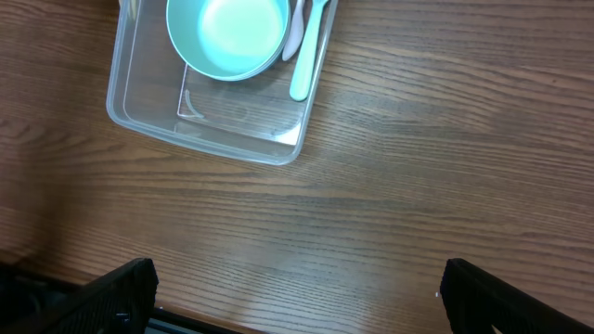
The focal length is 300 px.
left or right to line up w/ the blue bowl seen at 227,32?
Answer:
left
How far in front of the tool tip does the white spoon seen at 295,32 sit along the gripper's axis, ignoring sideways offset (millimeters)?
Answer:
290 millimetres
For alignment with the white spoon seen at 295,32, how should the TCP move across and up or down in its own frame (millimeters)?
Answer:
left by 1 millimetre; up by 67 millimetres
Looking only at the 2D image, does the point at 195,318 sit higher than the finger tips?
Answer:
no
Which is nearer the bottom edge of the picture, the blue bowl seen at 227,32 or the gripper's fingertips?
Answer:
the gripper's fingertips
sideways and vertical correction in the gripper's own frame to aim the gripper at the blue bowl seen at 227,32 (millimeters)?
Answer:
left by 76 millimetres and up by 67 millimetres
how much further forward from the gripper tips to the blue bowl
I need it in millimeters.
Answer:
290 millimetres
